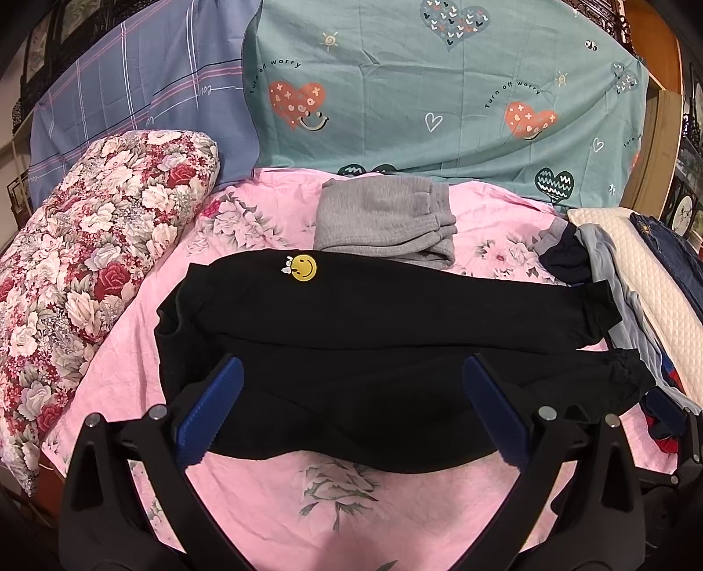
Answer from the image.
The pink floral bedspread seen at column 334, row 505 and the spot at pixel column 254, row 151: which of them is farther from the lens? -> the spot at pixel column 254, row 151
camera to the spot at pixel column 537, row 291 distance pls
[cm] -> ~40.9 centimetres
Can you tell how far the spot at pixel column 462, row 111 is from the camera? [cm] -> ~52.4 centimetres
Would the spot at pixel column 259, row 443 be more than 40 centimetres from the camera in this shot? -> no
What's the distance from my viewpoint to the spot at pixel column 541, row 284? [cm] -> ~42.3 centimetres
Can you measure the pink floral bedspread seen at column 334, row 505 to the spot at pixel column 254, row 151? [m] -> ~0.699 metres
